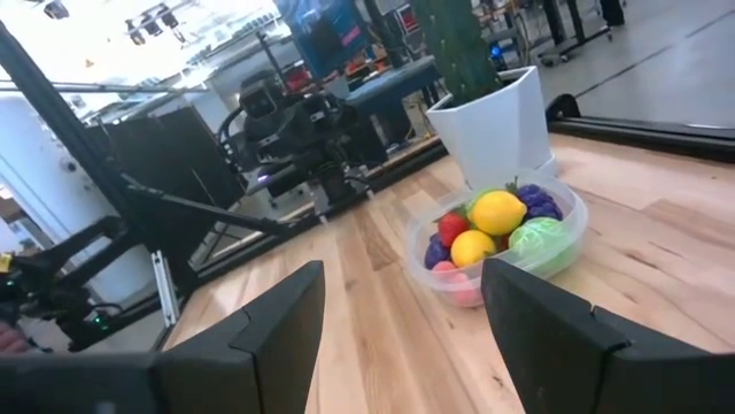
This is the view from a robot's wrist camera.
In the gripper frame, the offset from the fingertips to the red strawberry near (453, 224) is 3.0 inches to the right, 3.8 inches down and 10.4 inches forward.
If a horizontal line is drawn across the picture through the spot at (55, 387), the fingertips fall above it.
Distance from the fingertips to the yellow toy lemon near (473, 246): 10.3 inches.
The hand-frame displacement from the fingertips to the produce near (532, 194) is 6.0 inches to the right, 2.4 inches down and 10.2 inches forward.
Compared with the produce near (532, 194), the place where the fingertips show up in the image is lower.
